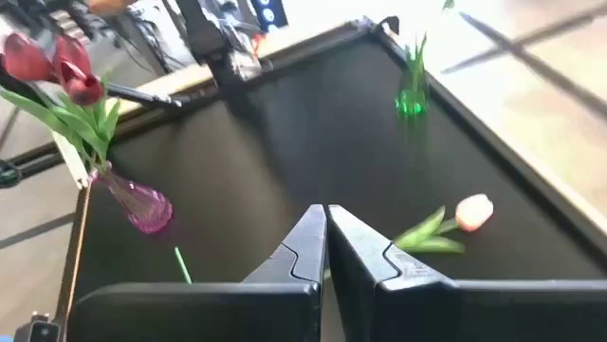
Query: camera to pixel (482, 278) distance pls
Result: 0.388 meters
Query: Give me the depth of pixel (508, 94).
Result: 1.577 meters
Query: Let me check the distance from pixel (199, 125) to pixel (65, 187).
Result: 0.327 meters
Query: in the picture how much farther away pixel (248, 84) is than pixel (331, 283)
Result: 0.296 meters
